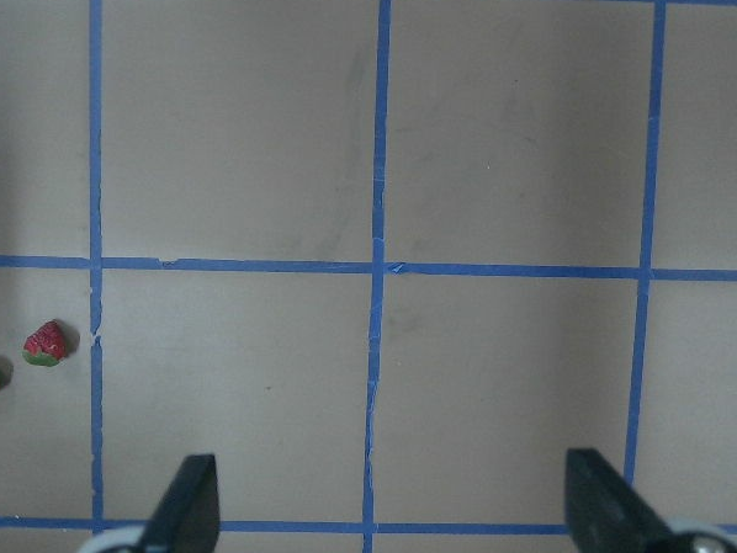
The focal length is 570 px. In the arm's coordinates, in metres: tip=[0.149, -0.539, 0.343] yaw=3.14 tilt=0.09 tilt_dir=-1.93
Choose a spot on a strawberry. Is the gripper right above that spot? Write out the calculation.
Strawberry: pixel (44, 346)
Where the gripper would land: (351, 317)
Error right in the image: about -0.254 m
Error up in the image: about -0.014 m
Image right, in the arm's axes = (cos(yaw), sin(yaw)) = (cos(3.14), sin(3.14)) = (-1.000, 0.002)
Image up, in the arm's axes = (-sin(yaw), cos(yaw)) = (-0.002, -1.000)
Move = error right * image right + error up * image up = -0.254 * (-1.000, 0.002) + (-0.014) * (-0.002, -1.000) = (0.254, 0.013) m
Goal = tip + move = (0.149, -0.539) + (0.254, 0.013) = (0.403, -0.526) m
Length of the move = sqrt(0.254^2 + 0.013^2) = 0.254 m
Lined up (within 0.02 m)? 0.254 >= 0.02, so no
